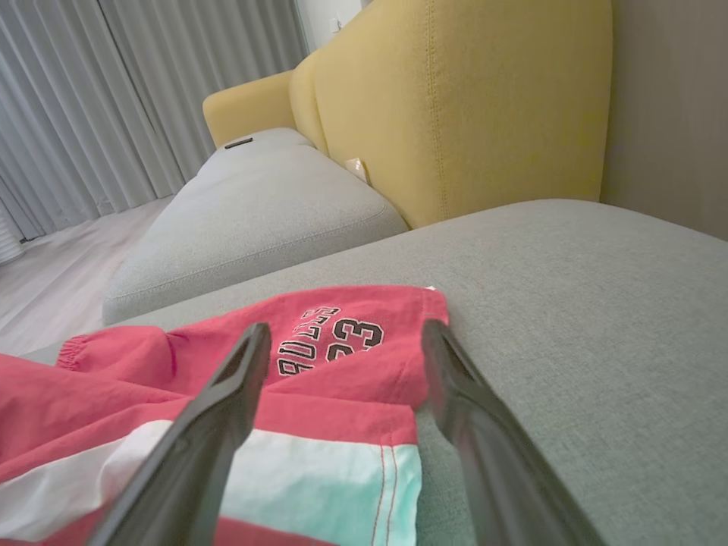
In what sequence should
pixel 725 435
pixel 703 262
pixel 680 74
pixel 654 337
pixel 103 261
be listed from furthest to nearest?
pixel 103 261
pixel 680 74
pixel 703 262
pixel 654 337
pixel 725 435

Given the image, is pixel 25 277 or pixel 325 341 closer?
pixel 325 341

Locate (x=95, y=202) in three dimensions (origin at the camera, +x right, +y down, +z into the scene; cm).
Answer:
(-249.3, -66.6, 335.6)

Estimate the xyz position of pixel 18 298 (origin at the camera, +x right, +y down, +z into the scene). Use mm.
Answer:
(-1823, 127, 1819)

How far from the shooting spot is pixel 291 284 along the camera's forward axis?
37.4 centimetres

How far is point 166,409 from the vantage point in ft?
0.557

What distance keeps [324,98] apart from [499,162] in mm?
919

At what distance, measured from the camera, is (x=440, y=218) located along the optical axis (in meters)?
0.631

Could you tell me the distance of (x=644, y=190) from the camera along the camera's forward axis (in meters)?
0.600

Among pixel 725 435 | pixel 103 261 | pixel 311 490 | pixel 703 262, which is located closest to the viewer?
pixel 311 490

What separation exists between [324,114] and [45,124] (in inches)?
122.67

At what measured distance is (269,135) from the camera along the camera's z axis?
7.006 ft

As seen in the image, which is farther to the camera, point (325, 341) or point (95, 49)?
point (95, 49)

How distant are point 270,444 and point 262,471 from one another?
1.2cm

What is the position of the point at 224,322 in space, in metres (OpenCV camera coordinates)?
(-0.093, 0.033, 0.242)

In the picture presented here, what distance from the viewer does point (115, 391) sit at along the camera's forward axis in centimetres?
17.9

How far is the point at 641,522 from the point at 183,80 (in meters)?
3.916

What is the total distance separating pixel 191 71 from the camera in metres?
3.214

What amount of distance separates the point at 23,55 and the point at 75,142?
704mm

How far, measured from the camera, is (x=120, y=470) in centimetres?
14.4

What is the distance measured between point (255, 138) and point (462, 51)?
1857 mm

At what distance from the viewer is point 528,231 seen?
37.7cm

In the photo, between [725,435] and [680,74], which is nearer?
[725,435]
